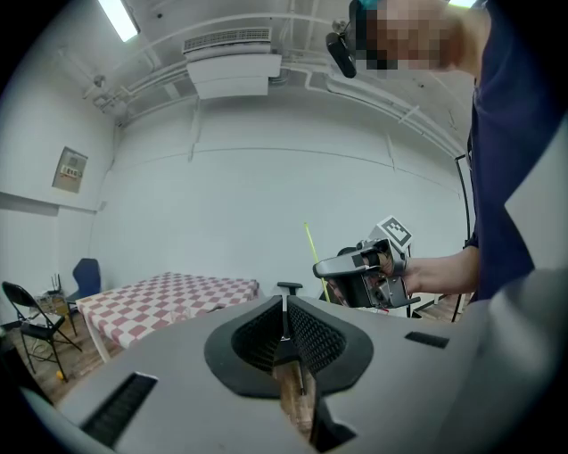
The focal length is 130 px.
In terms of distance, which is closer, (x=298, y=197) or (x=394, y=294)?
(x=394, y=294)

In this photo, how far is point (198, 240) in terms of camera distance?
1232 mm

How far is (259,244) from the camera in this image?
1.274 meters

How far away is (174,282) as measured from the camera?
37.24 inches

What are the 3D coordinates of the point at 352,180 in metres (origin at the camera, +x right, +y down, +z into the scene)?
(0.790, -0.536, 1.407)

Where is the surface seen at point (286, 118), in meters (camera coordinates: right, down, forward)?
(0.033, -1.356, 1.408)

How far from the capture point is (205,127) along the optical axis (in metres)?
1.333

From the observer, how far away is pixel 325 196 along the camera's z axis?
136.2cm

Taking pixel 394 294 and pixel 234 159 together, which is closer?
pixel 394 294

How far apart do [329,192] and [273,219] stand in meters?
0.666

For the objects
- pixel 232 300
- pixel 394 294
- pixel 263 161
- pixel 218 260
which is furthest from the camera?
pixel 263 161

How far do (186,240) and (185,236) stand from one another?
0.128 feet

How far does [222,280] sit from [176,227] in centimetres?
77.7

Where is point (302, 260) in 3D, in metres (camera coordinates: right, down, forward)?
(0.185, 0.336, 1.296)

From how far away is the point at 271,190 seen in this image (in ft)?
4.335

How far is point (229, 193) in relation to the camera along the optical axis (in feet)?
4.228

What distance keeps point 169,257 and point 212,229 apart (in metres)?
0.623

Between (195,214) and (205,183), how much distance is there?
347 mm

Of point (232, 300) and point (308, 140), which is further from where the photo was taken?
point (308, 140)

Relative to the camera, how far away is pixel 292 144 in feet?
4.537

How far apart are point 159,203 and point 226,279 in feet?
3.908

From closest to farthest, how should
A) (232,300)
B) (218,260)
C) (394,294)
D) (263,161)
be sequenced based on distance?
(394,294) < (232,300) < (218,260) < (263,161)

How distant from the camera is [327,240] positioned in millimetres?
1331
